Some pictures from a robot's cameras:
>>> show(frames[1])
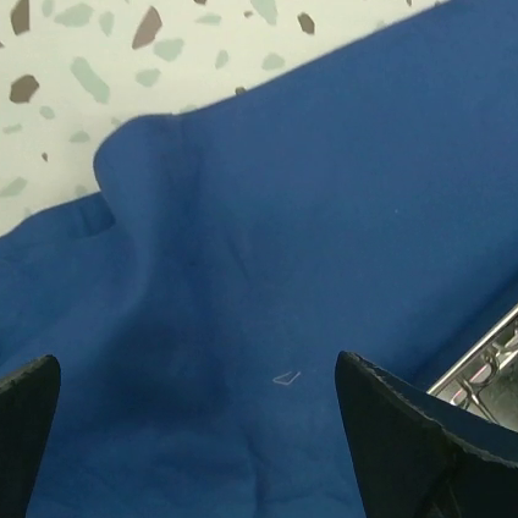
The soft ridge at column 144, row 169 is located 8.6cm from the end effector's fingertips.
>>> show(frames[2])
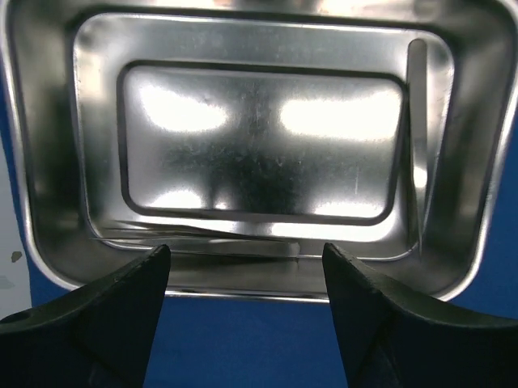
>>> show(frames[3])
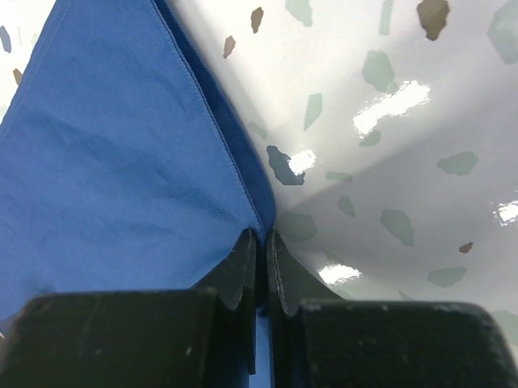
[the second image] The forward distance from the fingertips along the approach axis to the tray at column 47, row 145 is 5.6cm.
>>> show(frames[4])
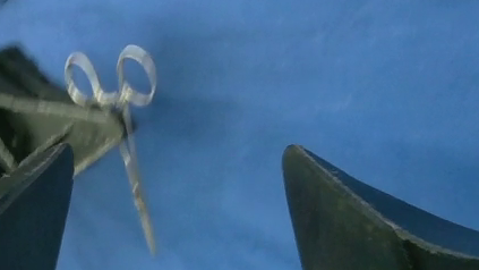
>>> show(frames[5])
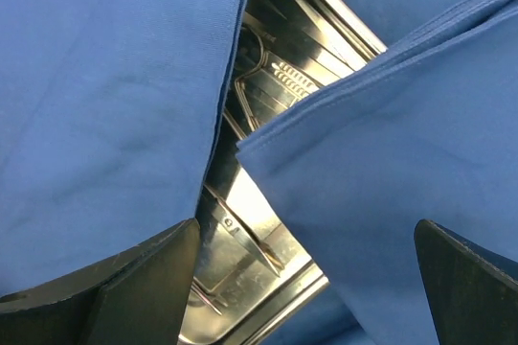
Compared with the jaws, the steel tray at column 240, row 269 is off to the left.
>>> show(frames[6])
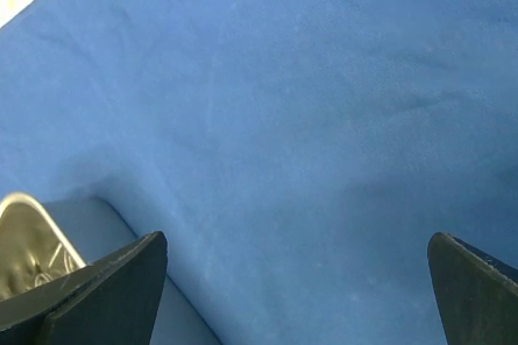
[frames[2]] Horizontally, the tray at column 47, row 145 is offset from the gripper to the left.
